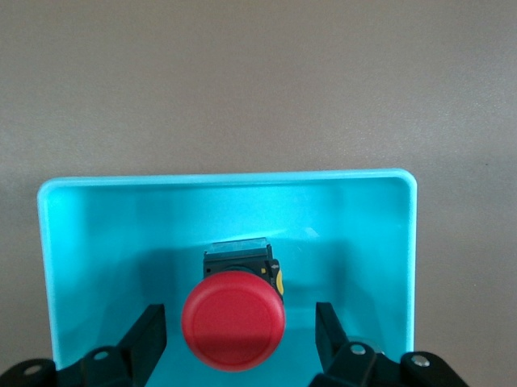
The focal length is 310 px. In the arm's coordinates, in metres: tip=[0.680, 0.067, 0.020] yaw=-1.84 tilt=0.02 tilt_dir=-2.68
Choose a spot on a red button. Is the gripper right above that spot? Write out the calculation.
Red button: pixel (234, 316)
Going straight down, the gripper lands at: (241, 315)
Error right in the picture ≈ 0.001 m
Error up in the picture ≈ 0.024 m
Picture right, in the arm's axes = (cos(yaw), sin(yaw)) = (cos(-1.84), sin(-1.84)) = (-0.266, -0.964)
Picture up, in the arm's axes = (-sin(yaw), cos(yaw)) = (0.964, -0.266)
Move = error right * picture right + error up * picture up = 0.001 * (-0.266, -0.964) + 0.024 * (0.964, -0.266) = (0.023, -0.007) m
Target = tip + move = (0.680, 0.067) + (0.023, -0.007) = (0.703, 0.060) m
Length of the move = sqrt(0.023^2 + (-0.007)^2) = 0.024 m
Lined up (within 0.02 m)? 0.024 >= 0.02, so no
